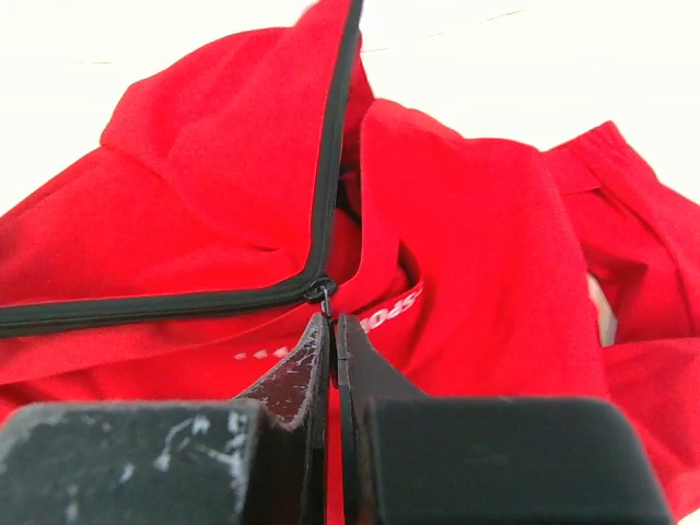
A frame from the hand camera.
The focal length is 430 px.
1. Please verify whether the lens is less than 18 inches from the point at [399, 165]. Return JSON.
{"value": true}
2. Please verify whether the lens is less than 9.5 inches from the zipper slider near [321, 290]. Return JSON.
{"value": true}
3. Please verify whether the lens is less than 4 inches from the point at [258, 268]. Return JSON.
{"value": false}
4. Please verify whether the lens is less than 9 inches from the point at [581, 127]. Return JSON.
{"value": false}
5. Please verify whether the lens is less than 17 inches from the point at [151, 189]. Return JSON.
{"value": true}
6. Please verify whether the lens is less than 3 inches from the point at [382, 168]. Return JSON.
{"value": false}
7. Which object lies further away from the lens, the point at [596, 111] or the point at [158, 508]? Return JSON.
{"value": "point at [596, 111]"}
